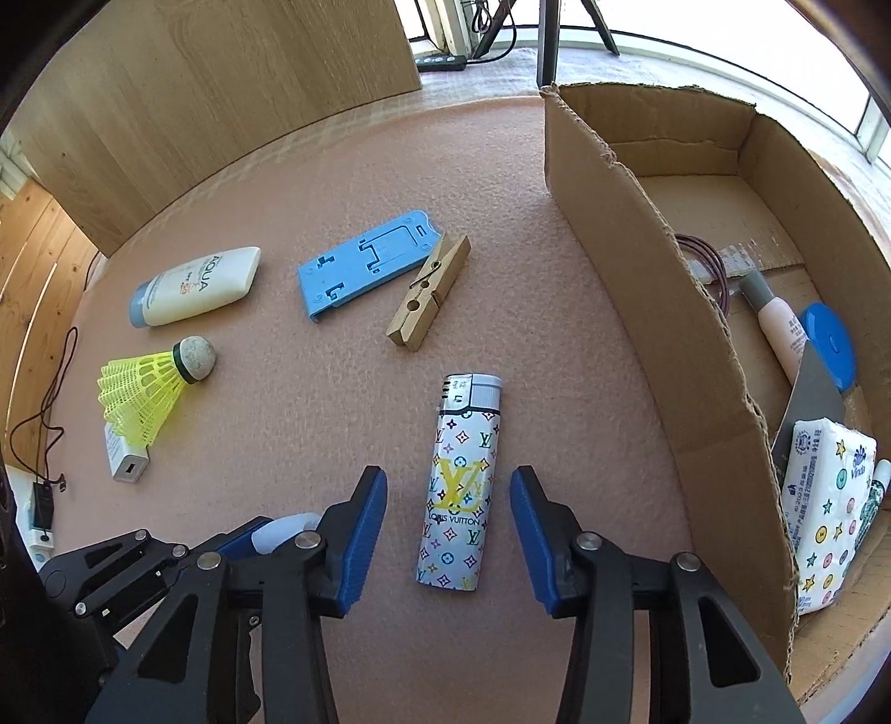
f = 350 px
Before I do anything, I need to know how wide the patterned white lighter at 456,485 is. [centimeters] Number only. 2.2
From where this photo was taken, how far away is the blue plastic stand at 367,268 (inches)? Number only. 6.3
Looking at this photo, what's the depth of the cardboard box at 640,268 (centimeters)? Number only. 9.6
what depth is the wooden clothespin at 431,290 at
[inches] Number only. 5.5
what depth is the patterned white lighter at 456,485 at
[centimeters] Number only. 11.7
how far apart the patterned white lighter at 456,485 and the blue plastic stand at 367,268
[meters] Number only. 0.110
